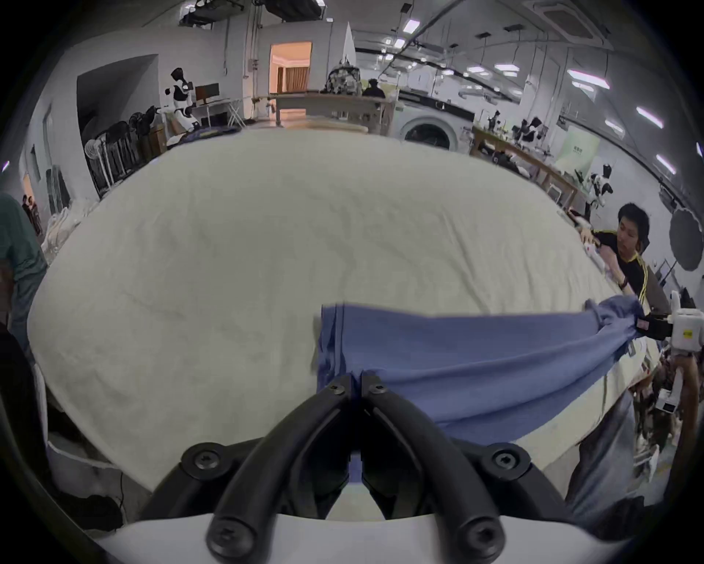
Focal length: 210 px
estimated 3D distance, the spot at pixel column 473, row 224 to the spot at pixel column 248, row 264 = 39.5 centimetres.
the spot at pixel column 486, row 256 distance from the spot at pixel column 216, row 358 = 39.2 centimetres.
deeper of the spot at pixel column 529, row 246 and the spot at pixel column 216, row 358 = The spot at pixel column 529, row 246.
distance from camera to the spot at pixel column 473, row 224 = 35.9 centimetres.
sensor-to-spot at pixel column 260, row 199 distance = 30.4 centimetres.
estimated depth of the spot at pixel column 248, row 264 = 21.8 centimetres.
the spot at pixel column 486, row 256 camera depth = 30.1 centimetres.
